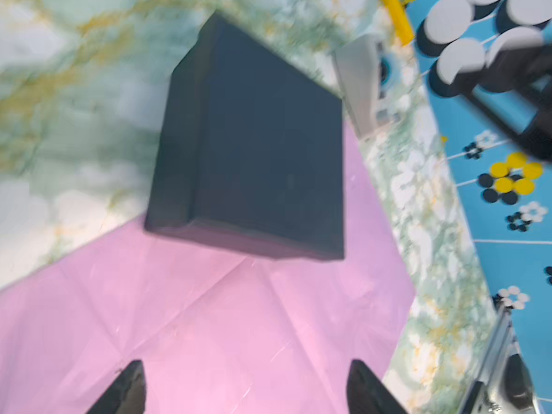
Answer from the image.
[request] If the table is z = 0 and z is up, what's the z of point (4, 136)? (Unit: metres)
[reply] 0.000m.
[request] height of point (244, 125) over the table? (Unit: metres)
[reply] 0.074m.
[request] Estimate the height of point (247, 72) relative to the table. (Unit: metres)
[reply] 0.074m.
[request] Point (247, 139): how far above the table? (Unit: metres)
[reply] 0.074m.
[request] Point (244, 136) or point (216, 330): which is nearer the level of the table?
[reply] Point (216, 330).
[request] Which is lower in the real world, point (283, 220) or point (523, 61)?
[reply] Point (283, 220).
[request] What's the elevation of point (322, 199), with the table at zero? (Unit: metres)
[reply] 0.075m.
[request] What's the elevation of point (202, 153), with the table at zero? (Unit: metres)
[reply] 0.073m.
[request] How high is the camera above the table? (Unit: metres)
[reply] 0.220m.
